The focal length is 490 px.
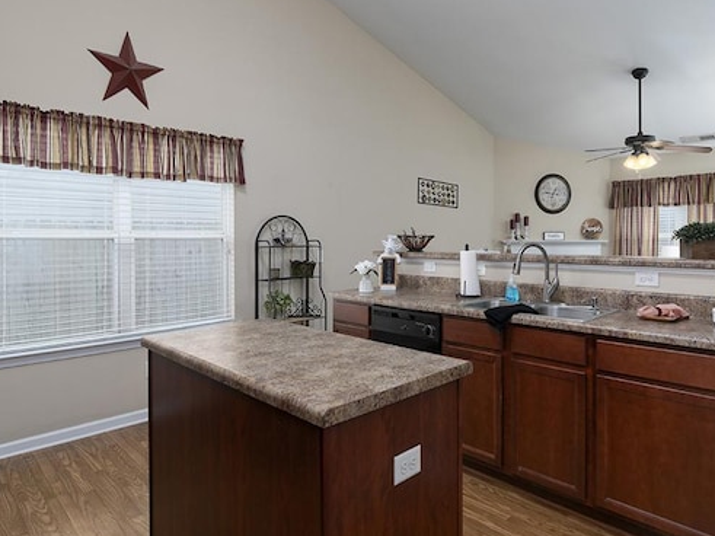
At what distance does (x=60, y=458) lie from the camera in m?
3.11

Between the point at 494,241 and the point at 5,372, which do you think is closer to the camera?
the point at 5,372

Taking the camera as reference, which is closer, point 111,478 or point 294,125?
point 111,478

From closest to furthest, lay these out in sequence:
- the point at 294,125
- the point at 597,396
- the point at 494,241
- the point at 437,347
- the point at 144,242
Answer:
the point at 597,396 → the point at 437,347 → the point at 144,242 → the point at 294,125 → the point at 494,241

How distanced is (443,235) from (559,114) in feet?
6.33

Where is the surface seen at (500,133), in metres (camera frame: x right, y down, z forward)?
(1.93, -1.82, 6.49)

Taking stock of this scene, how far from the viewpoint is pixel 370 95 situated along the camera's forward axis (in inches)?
197

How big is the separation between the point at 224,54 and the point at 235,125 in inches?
22.5

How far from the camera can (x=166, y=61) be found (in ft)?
11.8

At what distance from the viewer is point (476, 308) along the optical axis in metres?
2.76

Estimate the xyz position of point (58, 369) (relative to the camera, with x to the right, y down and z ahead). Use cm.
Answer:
(-195, 66, 332)

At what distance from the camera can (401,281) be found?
3.76 meters

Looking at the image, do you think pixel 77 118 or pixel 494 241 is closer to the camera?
pixel 77 118

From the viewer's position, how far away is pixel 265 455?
1.32 metres

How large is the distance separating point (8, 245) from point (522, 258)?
3139mm

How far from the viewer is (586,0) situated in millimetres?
3497

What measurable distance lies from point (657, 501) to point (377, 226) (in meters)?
3.55

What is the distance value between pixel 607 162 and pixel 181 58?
614 centimetres

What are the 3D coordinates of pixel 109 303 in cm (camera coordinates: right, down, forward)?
(-174, 24, 353)

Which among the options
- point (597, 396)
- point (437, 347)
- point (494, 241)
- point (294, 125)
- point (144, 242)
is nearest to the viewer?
point (597, 396)

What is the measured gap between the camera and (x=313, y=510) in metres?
1.17

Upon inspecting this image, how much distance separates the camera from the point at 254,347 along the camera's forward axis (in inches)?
67.1

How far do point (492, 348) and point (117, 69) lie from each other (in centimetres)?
307
